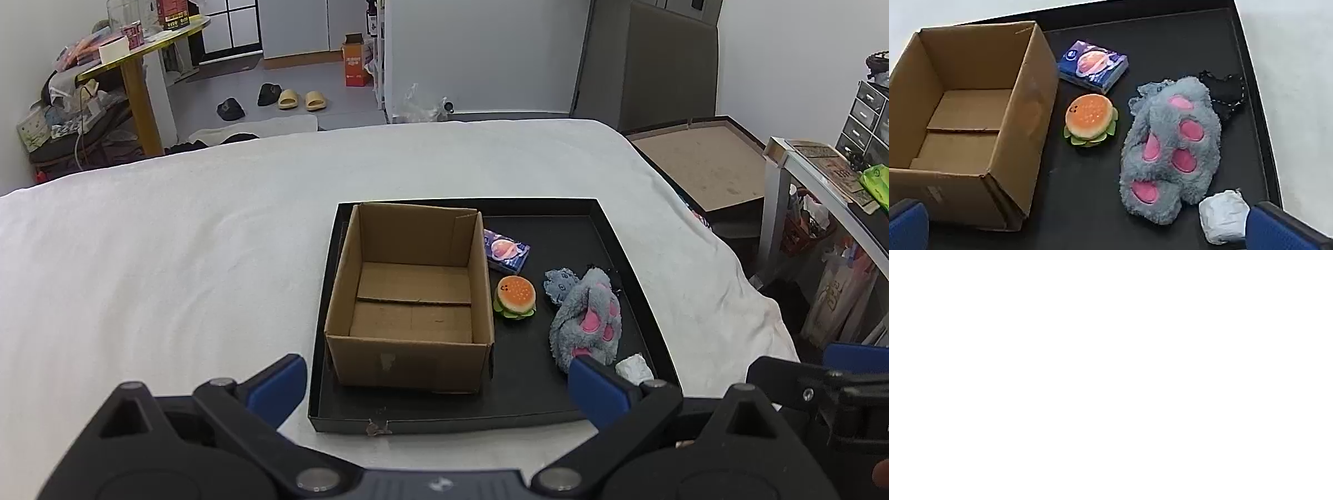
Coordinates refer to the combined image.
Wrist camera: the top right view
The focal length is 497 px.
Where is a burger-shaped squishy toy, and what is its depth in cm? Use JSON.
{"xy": [1090, 118], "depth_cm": 49.8}
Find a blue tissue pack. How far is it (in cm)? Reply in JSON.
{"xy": [1093, 63], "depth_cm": 56.4}
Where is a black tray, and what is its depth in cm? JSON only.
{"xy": [1253, 125], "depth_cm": 48.6}
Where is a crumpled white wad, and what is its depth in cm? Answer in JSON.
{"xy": [1223, 215], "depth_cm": 39.1}
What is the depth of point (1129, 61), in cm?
58.6
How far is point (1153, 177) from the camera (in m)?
0.410
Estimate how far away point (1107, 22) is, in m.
0.641
